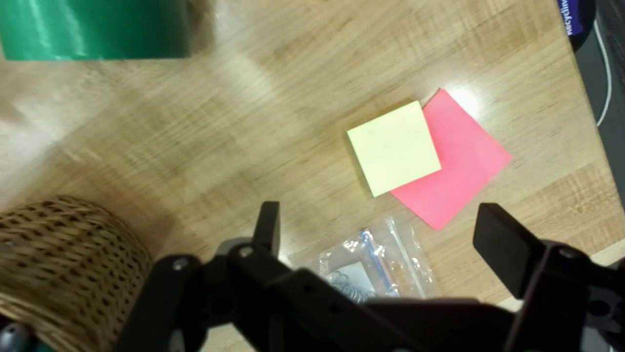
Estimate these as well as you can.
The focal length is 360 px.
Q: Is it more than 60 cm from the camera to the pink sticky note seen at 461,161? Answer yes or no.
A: no
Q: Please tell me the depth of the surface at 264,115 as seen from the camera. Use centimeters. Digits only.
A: 24.3
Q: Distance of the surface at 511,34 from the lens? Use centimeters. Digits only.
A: 23.5
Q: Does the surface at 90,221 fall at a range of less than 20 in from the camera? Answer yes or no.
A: yes
